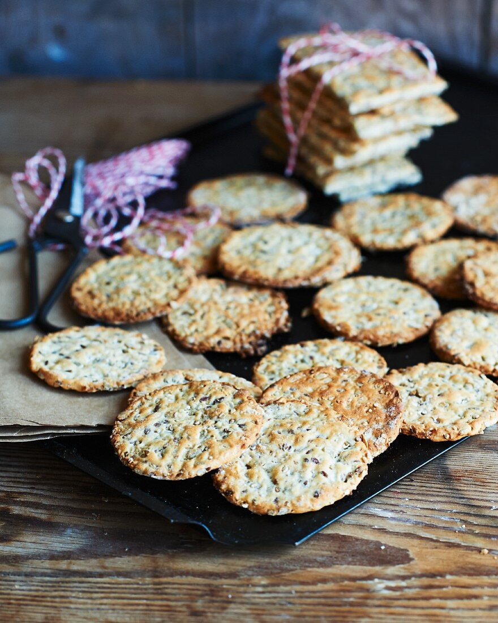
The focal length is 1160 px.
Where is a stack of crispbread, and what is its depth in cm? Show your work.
Pixel: (357, 120)
Opposite edges: (267, 141), (447, 104)
Size in the image = sqrt((447 - 267)^2 + (141 - 104)^2) = 184 px
True size: about 10.9 cm
Distance = focal length * true size / size in the image = 1160 * 10.9 / 184 = 68.7 cm
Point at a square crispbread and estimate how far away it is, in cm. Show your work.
Pixel: (363, 120)
Opposite edges: (261, 98), (455, 120)
Size in the image = sqrt((455 - 261)^2 + (120 - 98)^2) = 195 px
True size: about 11.6 cm
Distance = focal length * true size / size in the image = 1160 * 11.6 / 195 = 69.0 cm
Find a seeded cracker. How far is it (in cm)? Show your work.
Pixel: (373, 79)
Opposite edges: (281, 48), (446, 86)
Size in the image = sqrt((446 - 281)^2 + (86 - 48)^2) = 169 px
True size: about 9.9 cm
Distance = focal length * true size / size in the image = 1160 * 9.9 / 169 = 68.0 cm
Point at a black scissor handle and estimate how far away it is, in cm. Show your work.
Pixel: (58, 292)
Opposite edges: (41, 328), (81, 247)
Size in the image = sqrt((81 - 41)^2 + (328 - 247)^2) = 90 px
True size: about 4.7 cm
Distance = focal length * true size / size in the image = 1160 * 4.7 / 90 = 60.6 cm
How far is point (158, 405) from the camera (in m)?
0.53
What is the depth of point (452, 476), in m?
0.52
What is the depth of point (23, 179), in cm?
68.5
